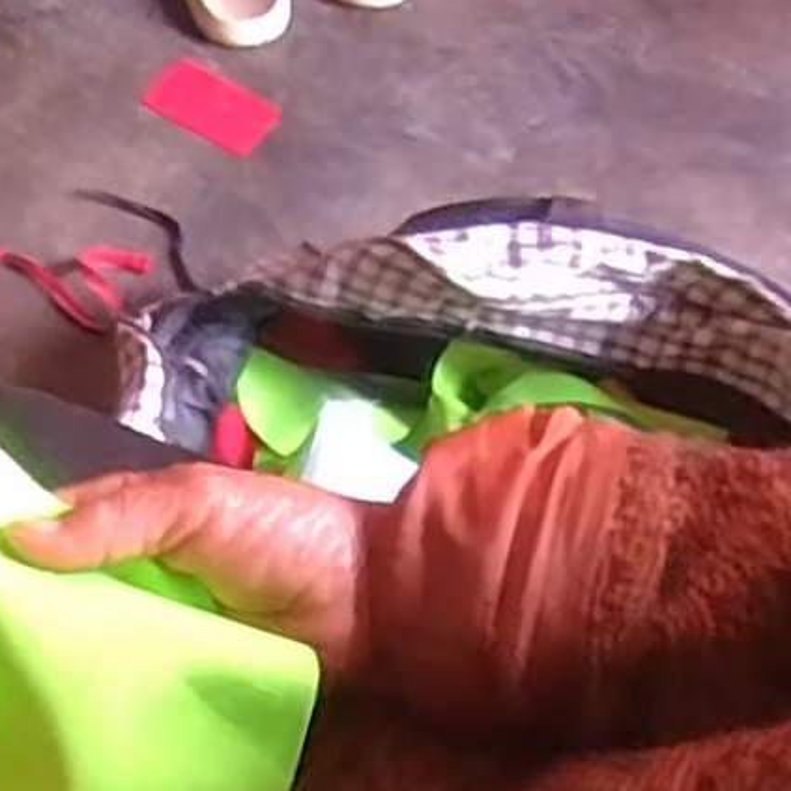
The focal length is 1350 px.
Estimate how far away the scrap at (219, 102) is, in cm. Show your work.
Edges: (155, 76), (267, 136)
Physical size ~ 10.4 cm
Apparent size = sqrt((267 - 155)**2 + (136 - 76)**2) = 127 px
Depth = focal length * physical size / apparent size = 1350 * 10.4 / 127 = 110.6 cm
